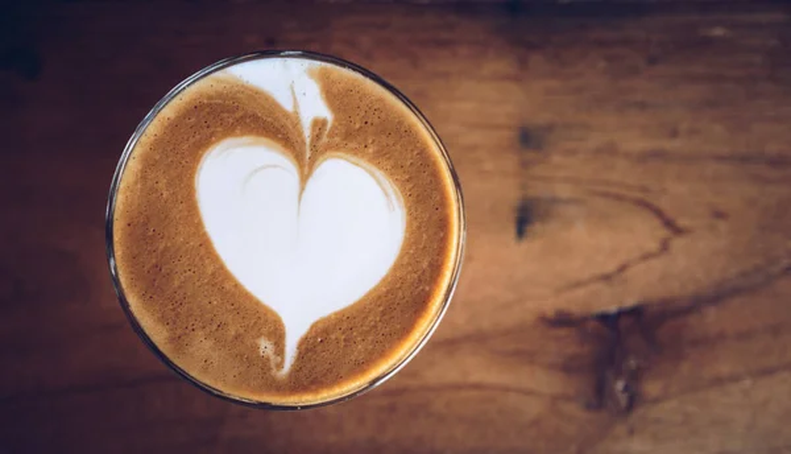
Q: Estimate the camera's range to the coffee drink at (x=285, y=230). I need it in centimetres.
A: 26.8cm
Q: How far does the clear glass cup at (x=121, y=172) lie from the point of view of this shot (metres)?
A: 0.267m
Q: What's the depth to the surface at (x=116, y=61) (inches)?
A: 11.7in
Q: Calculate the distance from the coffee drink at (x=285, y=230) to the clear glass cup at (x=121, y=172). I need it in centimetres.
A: 4.1cm
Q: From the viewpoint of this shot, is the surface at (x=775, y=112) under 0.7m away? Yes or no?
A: yes
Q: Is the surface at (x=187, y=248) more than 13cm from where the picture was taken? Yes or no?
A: yes
